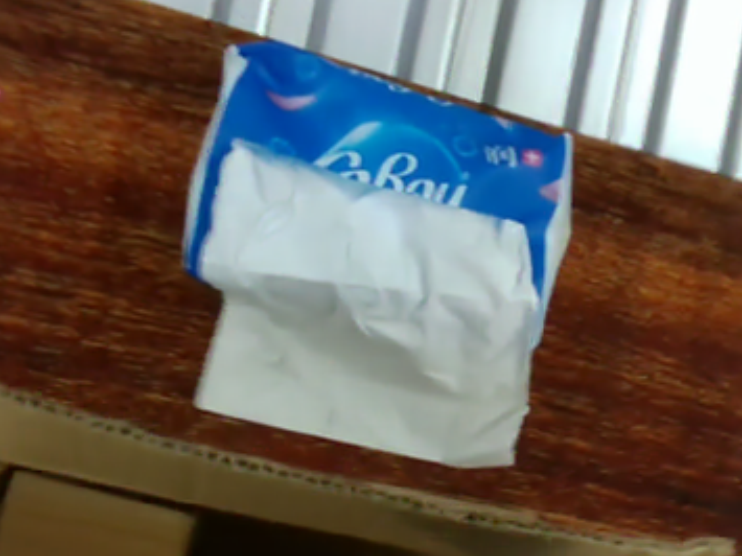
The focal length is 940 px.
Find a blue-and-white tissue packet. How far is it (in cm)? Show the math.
Location: (377, 233)
Edge pixels: (188, 213), (545, 301)
Span in the image = √((545 - 188)² + (301 - 213)²) = 368 px
Real span ≈ 14.1 cm
Distance from the camera = focal length · real span / span in the image = 940 · 14.1 / 368 = 36.0 cm
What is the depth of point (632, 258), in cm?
44.3
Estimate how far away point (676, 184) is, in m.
0.45
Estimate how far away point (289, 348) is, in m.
0.40
